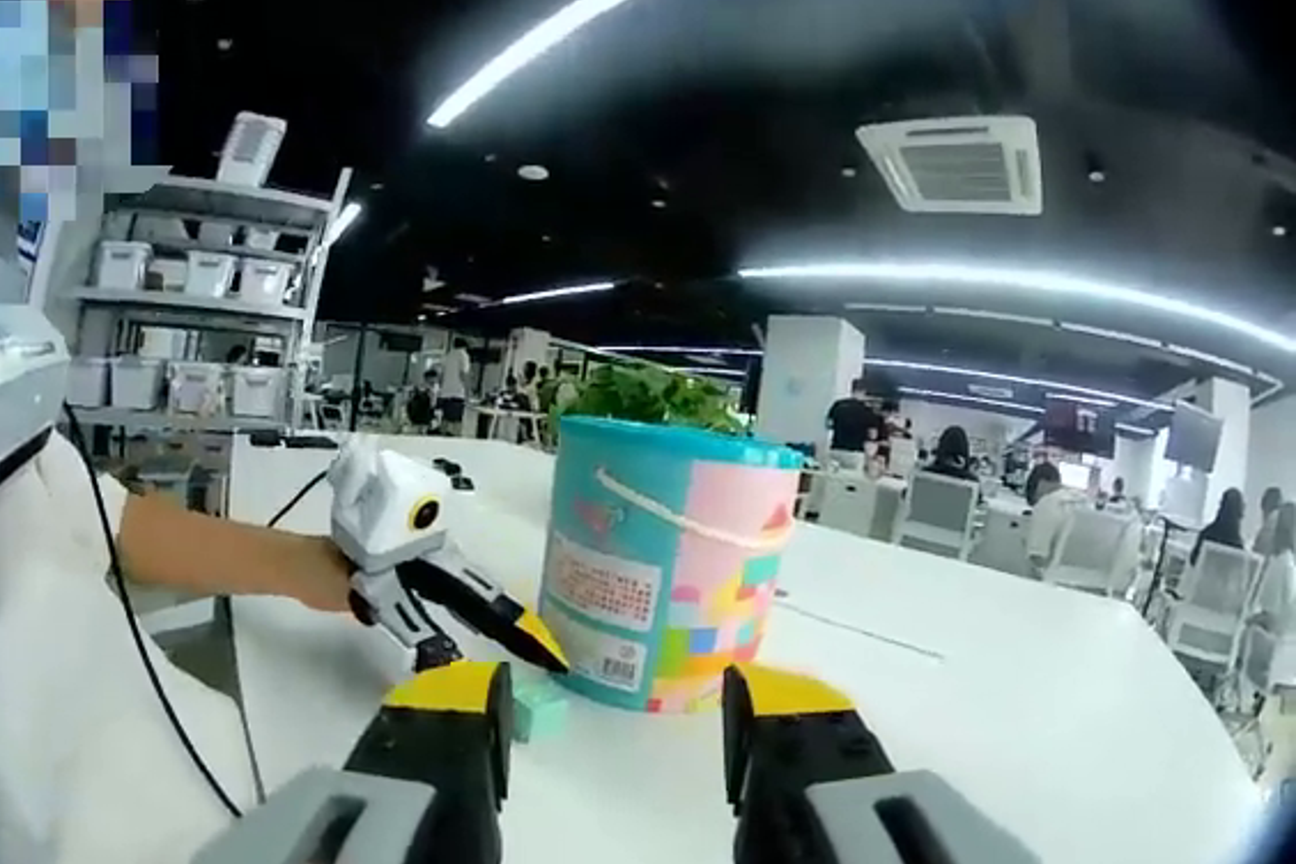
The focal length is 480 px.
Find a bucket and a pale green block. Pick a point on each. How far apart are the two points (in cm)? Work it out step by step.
Bucket: pixel (669, 515), depth ≈ 30.2 cm
Pale green block: pixel (543, 704), depth ≈ 27.3 cm
Gap in the image plane ≈ 14.3 cm
Depth gap = 30.2 - 27.3 = 2.9 cm
Total distance = sqrt(gap in the image plane^2 + depth gap^2) = sqrt(14.3^2 + 2.9^2) = 14.6 cm
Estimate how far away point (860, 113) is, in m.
1.77
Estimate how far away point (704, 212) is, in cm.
348.7
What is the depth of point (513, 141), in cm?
284.2
